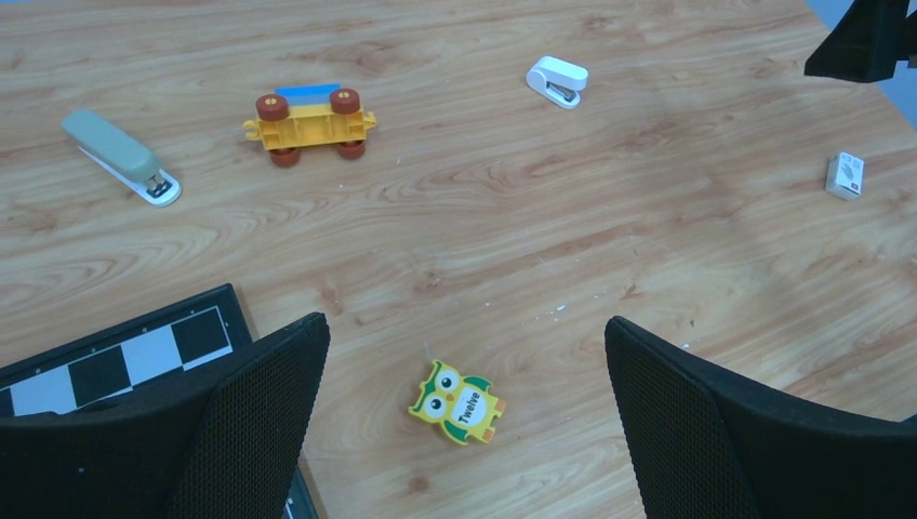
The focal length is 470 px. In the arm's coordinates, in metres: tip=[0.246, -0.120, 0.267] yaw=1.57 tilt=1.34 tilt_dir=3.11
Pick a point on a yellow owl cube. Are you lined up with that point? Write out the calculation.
Yellow owl cube: at (456, 404)
Where the gripper would land if it went straight down: (424, 426)
Offset right in the picture ≈ 0.024 m
Offset up in the picture ≈ 0.015 m
Picture right, in the arm's axes = (cos(yaw), sin(yaw)) = (cos(1.57), sin(1.57)) = (0.001, 1.000)
Picture up, in the arm's axes = (-sin(yaw), cos(yaw)) = (-1.000, 0.001)
Move = offset right × picture right + offset up × picture up = 0.024 × (0.001, 1.000) + 0.015 × (-1.000, 0.001) = (-0.015, 0.024) m
New position = tip + move = (0.246, -0.120) + (-0.015, 0.024) = (0.231, -0.096) m
Distance to move = √((-0.015)² + 0.024²) = 0.028 m
Lined up (within 0.02 m)? 0.028 ≥ 0.02, so no
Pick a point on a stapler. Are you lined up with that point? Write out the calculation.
Stapler: at (555, 78)
Where the gripper would land if it went straight down: (424, 426)
Offset right in the picture ≈ 0.122 m
Offset up in the picture ≈ 0.369 m
Picture right, in the arm's axes = (cos(yaw), sin(yaw)) = (cos(1.57), sin(1.57)) = (0.001, 1.000)
Picture up, in the arm's axes = (-sin(yaw), cos(yaw)) = (-1.000, 0.001)
Move = offset right × picture right + offset up × picture up = 0.122 × (0.001, 1.000) + 0.369 × (-1.000, 0.001) = (-0.369, 0.122) m
New position = tip + move = (0.246, -0.120) + (-0.369, 0.122) = (-0.123, 0.002) m
Distance to move = √((-0.369)² + 0.122²) = 0.389 m
Lined up (within 0.02 m)? 0.389 ≥ 0.02, so no
